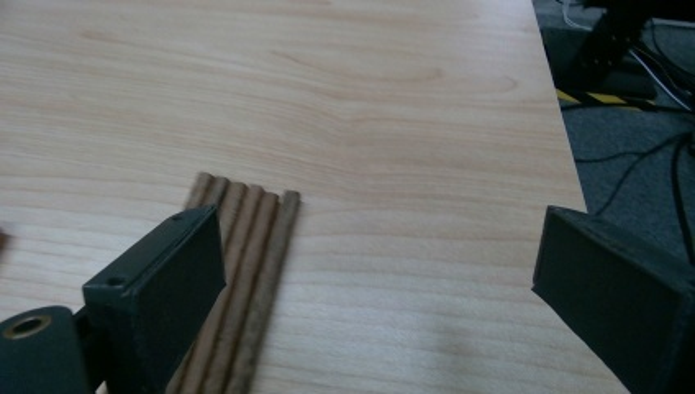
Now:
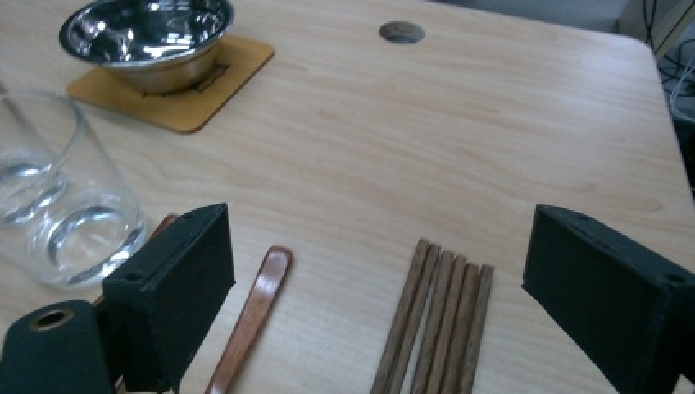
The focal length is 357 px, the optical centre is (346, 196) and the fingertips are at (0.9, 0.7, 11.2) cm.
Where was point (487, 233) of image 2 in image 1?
[300, 151]
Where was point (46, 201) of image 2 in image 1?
out of view
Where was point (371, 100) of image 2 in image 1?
[160, 11]
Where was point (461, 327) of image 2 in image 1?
[244, 283]
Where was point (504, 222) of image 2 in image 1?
[324, 133]
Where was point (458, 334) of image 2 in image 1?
[237, 293]
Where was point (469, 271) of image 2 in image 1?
[264, 204]
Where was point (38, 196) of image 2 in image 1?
out of view
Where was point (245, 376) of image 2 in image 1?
out of view
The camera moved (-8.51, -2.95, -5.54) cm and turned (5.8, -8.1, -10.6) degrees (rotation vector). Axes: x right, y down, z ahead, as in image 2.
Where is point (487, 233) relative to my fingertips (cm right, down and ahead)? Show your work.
Same point in image 1: (300, 151)
Lens distortion: small
Without the rotation = (300, 151) rotated by (-5.8, 8.1, 10.6) degrees = (356, 184)
Shift in x = 356 − 487 = -131 px
Pixels from centre = 356 − 346 = 10 px
Depth = (focal length × move right − pixels from centre × move ahead) / shift = (357 × (-8.51) − 10 × (-5.54)) / (-131) = (-3038.07 − (-55.4)) / (-131) = -2982.67 / (-131) = 22.8 cm
Right of the camera = (x − centre x) × depth / focal length = (487 − 346) × 22.8 / 357 = 9.0 cm
Down from the camera = (y − centre y) × depth / focal length = (233 − 196) × 22.8 / 357 = 2.4 cm
Offset = (right, down, depth) − fingertips = (9.0, 2.4, 22.8) − (0.9, 0.7, 11.2) = (8.1, 1.7, 11.6) cm
Would closing now pinch that exact spot? no
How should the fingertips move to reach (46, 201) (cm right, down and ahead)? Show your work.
Same point in image 1: out of view, so can't triangulate
Depth by eye ≈ 15.1 cm
Right of the camera = (x − centre x) × depth / focal length = (46 − 346) × 15.1 / 357 = -12.7 cm
Down from the camera = (y − centre y) × depth / focal length = (201 − 196) × 15.1 / 357 = 0.2 cm
Offset = (right, down, depth) − fingertips = (-12.7, 0.2, 15.1) − (0.9, 0.7, 11.2) = (-13.6, -0.5, 3.9) cm
Would closing now pinch that exact spot? no
